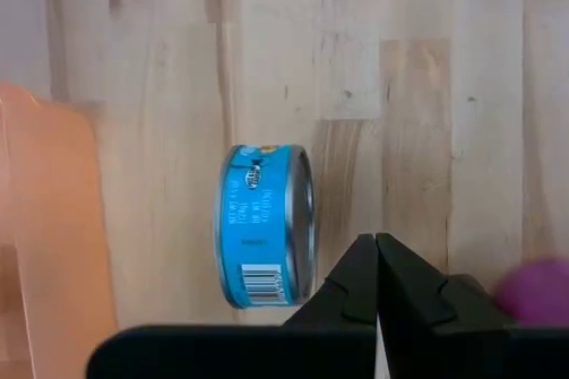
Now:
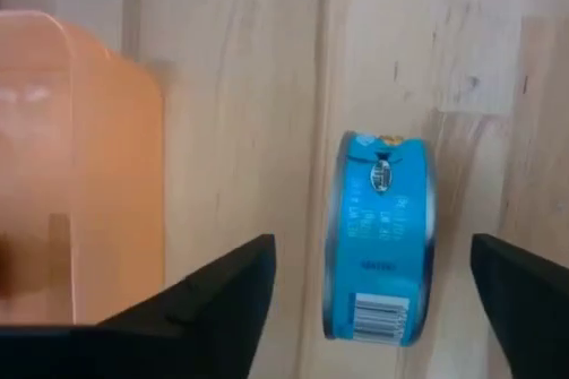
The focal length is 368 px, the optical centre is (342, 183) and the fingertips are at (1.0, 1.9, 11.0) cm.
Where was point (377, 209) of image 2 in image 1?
[250, 201]
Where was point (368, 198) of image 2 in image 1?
[243, 194]
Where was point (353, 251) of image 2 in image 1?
[234, 234]
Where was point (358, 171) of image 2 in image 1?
[236, 175]
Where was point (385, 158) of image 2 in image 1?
[257, 164]
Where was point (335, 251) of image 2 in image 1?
[221, 236]
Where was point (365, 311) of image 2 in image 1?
[251, 278]
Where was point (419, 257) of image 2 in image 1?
[282, 232]
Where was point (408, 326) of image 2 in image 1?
[286, 285]
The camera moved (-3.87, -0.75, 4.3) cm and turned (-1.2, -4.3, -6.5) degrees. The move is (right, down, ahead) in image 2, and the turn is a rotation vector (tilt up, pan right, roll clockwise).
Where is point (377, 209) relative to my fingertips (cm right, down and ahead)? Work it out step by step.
In image 1: (250, 201)
Lens distortion: small
Without the rotation = (250, 201) rotated by (1.2, 4.3, 6.5) degrees = (278, 184)
Disparity in x = 278 - 377 = -99 px
Pixels from centre = 278 - 342 = -64 px
Depth = (focal length * move right - pixels from centre * move ahead) / disparity = (368 * (-3.87) - (-64) * 4.3) / (-99) = (-1424.16 - (-275.2)) / (-99) = -1148.96 / (-99) = 11.6 cm
Right of the camera = (x - centre x) * depth / focal length = (377 - 342) * 11.6 / 368 = 1.1 cm
Down from the camera = (y - centre y) * depth / focal length = (209 - 183) * 11.6 / 368 = 0.8 cm
Offset = (right, down, depth) - fingertips = (1.1, 0.8, 11.6) - (1.0, 1.9, 11.0) = (0.1, -1.1, 0.6) cm
Would the fingertips close on that exact spot? maybe
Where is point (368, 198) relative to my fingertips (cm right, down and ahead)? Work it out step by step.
In image 1: (243, 194)
Lens distortion: small
Without the rotation = (243, 194) rotated by (1.2, 4.3, 6.5) degrees = (272, 177)
Disparity in x = 272 - 368 = -96 px
Pixels from centre = 272 - 342 = -70 px
Depth = (focal length * move right - pixels from centre * move ahead) / disparity = (368 * (-3.87) - (-70) * 4.3) / (-96) = (-1424.16 - (-301)) / (-96) = -1123.16 / (-96) = 11.7 cm
Right of the camera = (x - centre x) * depth / focal length = (368 - 342) * 11.7 / 368 = 0.8 cm
Down from the camera = (y - centre y) * depth / focal length = (198 - 183) * 11.7 / 368 = 0.5 cm
Offset = (right, down, depth) - fingertips = (0.8, 0.5, 11.7) - (1.0, 1.9, 11.0) = (-0.2, -1.4, 0.7) cm
Would the fingertips close on that exact spot? maybe
